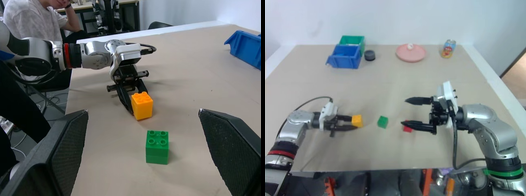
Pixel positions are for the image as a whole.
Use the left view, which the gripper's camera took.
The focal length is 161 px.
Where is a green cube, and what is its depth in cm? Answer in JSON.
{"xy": [157, 146], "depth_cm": 21.6}
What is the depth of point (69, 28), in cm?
109.6
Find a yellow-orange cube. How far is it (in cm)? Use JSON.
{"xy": [142, 105], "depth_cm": 28.6}
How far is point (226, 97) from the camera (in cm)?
33.2
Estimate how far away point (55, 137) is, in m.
0.066
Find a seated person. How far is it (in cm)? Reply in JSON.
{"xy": [36, 20], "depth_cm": 86.1}
